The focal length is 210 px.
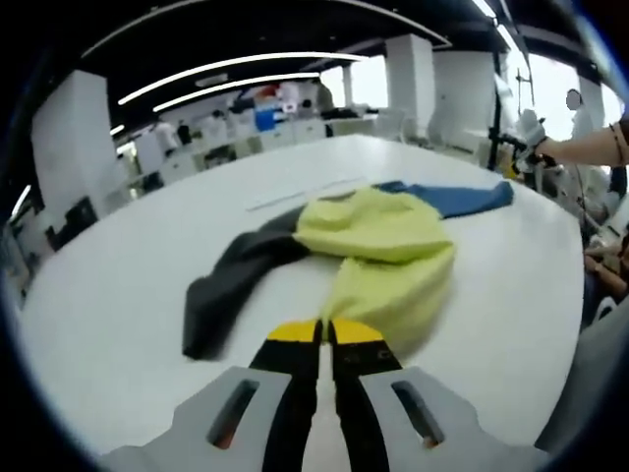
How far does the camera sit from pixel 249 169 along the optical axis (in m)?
0.69

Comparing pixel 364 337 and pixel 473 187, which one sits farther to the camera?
pixel 473 187

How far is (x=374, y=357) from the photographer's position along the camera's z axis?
7.1 centimetres

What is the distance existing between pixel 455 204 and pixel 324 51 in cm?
571.1

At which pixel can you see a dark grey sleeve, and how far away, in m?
(230, 279), 0.226 m

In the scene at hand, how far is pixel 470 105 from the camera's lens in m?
2.87

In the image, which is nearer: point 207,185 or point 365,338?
point 365,338

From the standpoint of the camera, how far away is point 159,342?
0.540ft

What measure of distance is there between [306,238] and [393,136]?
2.57 meters

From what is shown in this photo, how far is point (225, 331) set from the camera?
187mm

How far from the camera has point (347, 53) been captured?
13.011ft

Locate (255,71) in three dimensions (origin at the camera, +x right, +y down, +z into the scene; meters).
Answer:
(-1.941, -4.613, 4.488)

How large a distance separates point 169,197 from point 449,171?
3.072 feet

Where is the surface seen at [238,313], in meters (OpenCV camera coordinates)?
(-0.094, 0.091, 0.208)

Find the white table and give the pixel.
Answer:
[118, 295]

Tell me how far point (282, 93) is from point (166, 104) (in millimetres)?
3554

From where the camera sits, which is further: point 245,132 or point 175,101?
point 175,101

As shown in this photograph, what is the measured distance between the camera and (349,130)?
10.124 feet

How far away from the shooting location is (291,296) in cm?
22.5

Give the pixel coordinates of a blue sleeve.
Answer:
(451, 196)
